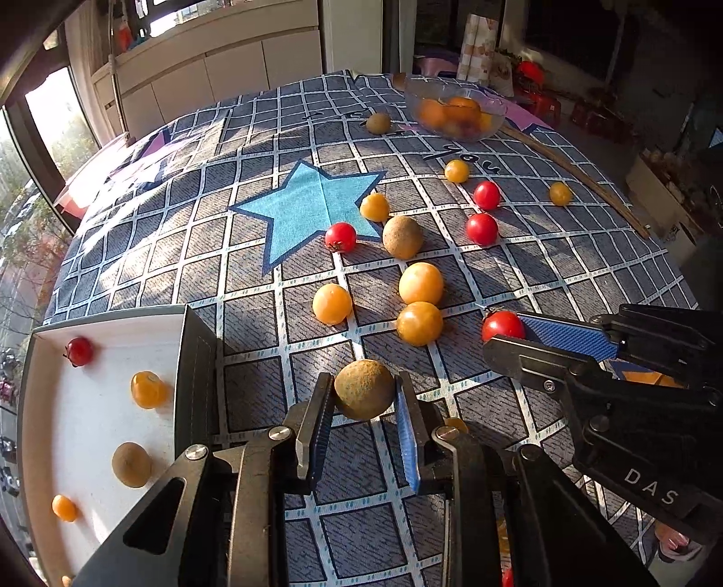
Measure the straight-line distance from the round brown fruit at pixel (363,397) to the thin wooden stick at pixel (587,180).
I get 371 mm.
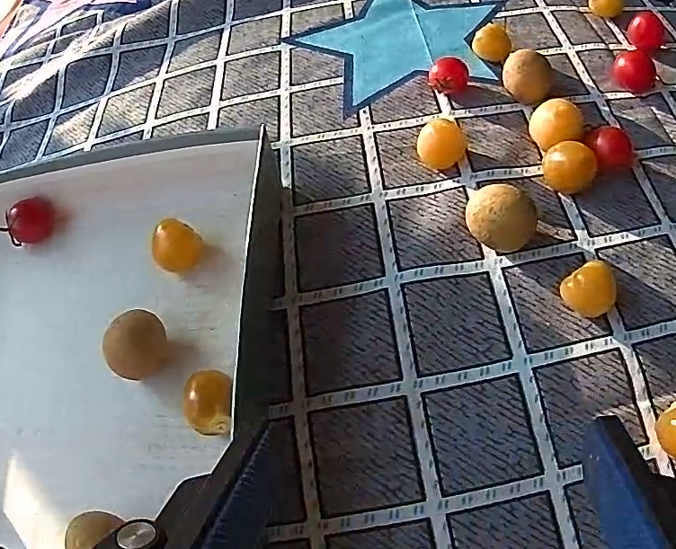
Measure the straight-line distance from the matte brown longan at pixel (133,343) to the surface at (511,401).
I get 133 mm.
